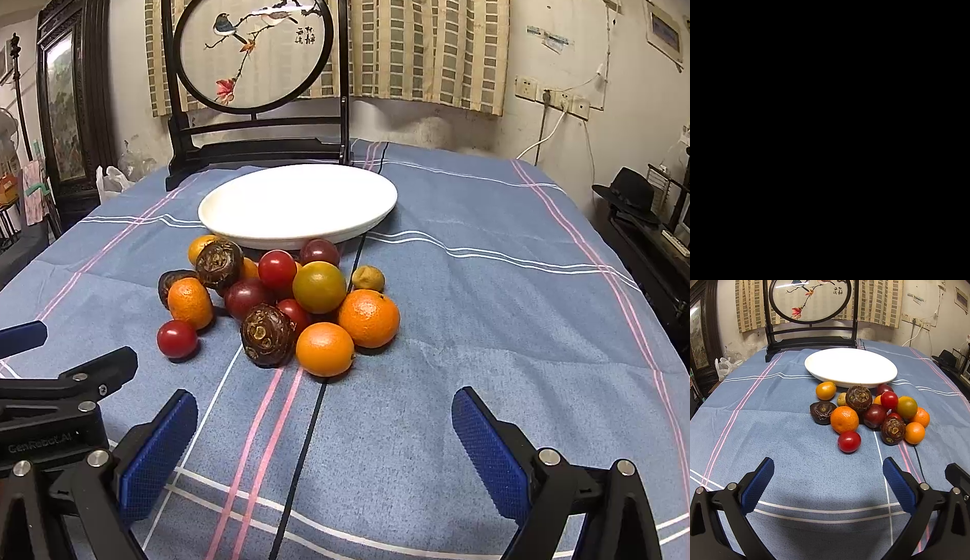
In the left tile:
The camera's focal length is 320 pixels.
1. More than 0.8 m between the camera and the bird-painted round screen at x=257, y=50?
nope
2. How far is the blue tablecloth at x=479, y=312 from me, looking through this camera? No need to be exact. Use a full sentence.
The blue tablecloth at x=479, y=312 is at a depth of 0.26 m.
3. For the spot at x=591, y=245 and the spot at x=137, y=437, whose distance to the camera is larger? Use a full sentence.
Measured from the camera, the farther of the spot at x=591, y=245 and the spot at x=137, y=437 is the spot at x=591, y=245.
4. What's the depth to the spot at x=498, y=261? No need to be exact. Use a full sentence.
In camera coordinates, the spot at x=498, y=261 has a depth of 0.33 m.
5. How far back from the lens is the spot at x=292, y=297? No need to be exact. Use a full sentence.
The spot at x=292, y=297 lies at roughly 0.24 m from the camera.
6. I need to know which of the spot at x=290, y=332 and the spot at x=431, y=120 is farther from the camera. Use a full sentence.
Comparing how far the spot at x=290, y=332 and the spot at x=431, y=120 are from the camera, the farther is the spot at x=431, y=120.
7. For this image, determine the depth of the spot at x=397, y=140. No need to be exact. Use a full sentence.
Looking through the camera, the spot at x=397, y=140 is about 1.15 m away.
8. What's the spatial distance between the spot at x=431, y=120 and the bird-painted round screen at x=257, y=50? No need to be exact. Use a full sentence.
The vector from the spot at x=431, y=120 to the bird-painted round screen at x=257, y=50 has a length of 0.83 m.
